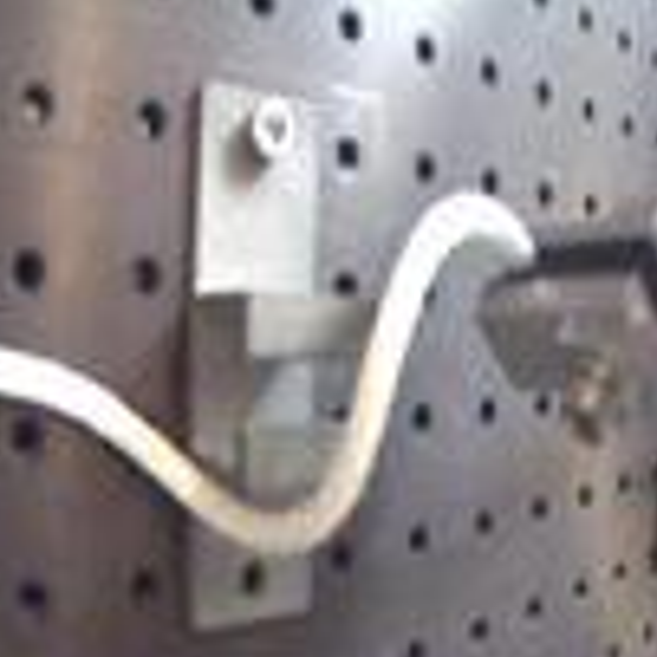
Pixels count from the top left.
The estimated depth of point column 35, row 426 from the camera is 14 cm.
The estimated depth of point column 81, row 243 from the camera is 13 cm.
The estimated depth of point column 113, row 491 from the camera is 13 cm.
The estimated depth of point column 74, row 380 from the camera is 12 cm.
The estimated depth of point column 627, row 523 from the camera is 23 cm.
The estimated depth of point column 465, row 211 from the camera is 12 cm.
